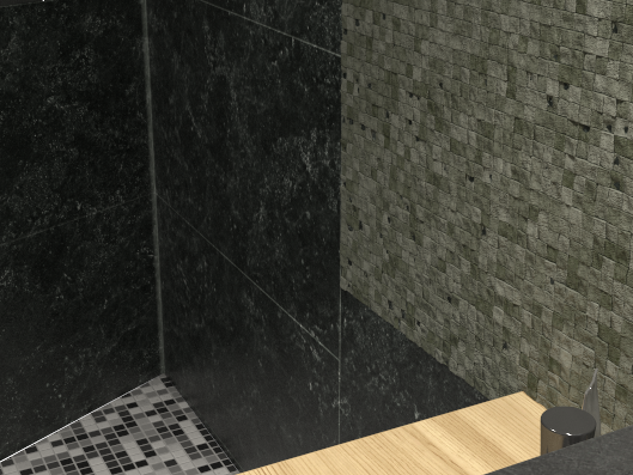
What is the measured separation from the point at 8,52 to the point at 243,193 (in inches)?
23.9

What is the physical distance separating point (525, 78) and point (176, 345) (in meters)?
1.73

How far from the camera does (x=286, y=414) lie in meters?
2.16

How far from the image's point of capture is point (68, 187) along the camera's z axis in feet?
8.30

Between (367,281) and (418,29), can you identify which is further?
(367,281)

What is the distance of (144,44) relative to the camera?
261cm

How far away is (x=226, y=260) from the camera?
234 cm

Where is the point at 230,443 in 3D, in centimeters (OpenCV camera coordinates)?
(-20, 48, 252)

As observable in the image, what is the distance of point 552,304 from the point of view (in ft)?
4.19

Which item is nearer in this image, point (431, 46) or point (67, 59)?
point (431, 46)

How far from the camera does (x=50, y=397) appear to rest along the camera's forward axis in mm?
2638

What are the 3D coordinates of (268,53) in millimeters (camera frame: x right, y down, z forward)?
(-88, -343, 1951)

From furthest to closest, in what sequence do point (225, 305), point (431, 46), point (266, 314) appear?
point (225, 305)
point (266, 314)
point (431, 46)

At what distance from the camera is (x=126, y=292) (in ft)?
9.06

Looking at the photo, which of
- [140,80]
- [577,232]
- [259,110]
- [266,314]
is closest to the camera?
[577,232]

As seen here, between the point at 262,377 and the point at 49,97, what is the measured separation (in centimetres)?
80

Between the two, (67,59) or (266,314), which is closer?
(266,314)

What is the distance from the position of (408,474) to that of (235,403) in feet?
4.22

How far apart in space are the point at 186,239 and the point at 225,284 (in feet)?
0.85

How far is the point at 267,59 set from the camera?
6.43 ft

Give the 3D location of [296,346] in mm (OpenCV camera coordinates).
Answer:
(-38, 211, 2057)

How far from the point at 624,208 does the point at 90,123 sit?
1.67 m

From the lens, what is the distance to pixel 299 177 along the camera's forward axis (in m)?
1.91
